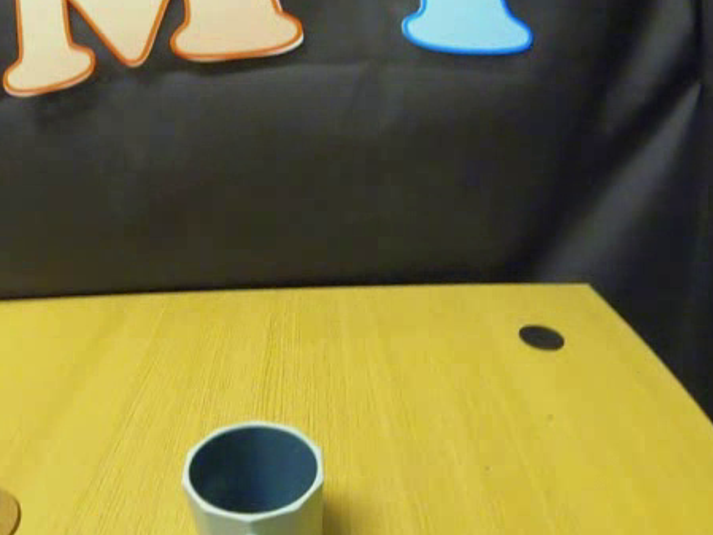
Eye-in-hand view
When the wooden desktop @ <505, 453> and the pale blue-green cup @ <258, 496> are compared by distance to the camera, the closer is the pale blue-green cup.
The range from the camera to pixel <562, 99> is 0.618 m.
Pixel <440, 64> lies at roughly 0.580 m from the camera.
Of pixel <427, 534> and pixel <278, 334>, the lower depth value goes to pixel <427, 534>.
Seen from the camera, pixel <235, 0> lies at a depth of 0.511 m.
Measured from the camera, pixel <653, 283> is 0.763 m away.
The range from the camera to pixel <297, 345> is 0.548 m.
